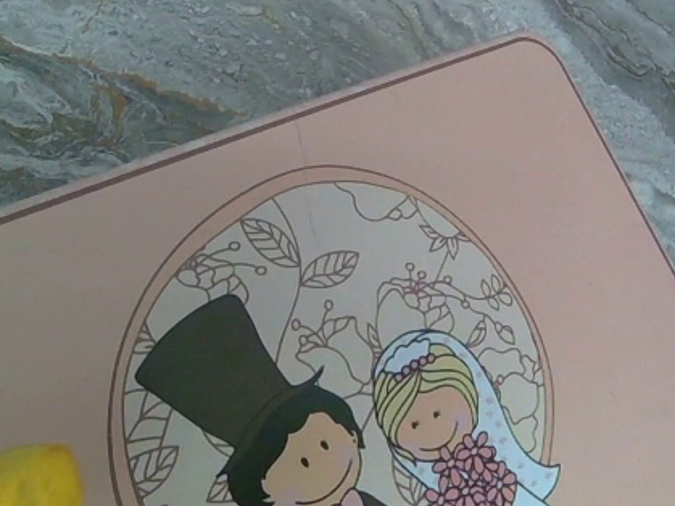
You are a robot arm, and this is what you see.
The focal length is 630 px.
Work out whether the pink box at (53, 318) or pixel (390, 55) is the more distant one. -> Pixel (390, 55)
